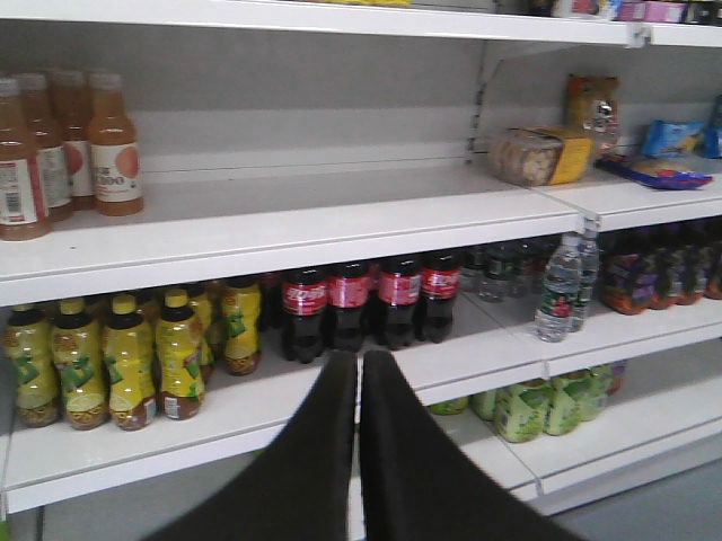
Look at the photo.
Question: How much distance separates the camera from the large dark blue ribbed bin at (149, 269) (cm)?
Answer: No large dark blue ribbed bin visible

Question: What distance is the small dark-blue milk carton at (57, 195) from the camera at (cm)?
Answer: Can't see any small dark-blue milk carton

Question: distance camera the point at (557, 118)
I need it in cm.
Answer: 129.3

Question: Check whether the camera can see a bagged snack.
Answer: Yes

